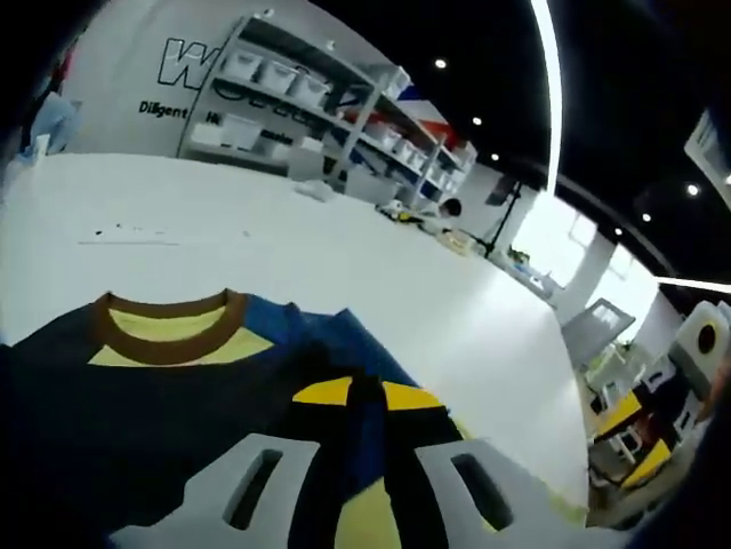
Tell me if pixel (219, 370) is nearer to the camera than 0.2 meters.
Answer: yes
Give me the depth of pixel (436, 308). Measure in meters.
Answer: Pixel (436, 308) sits about 0.402 meters away.
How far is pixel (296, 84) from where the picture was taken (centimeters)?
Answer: It's roughly 147.8 centimeters from the lens.
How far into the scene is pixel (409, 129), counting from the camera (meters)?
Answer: Roughly 3.021 meters from the viewpoint.
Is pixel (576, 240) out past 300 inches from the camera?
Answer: no
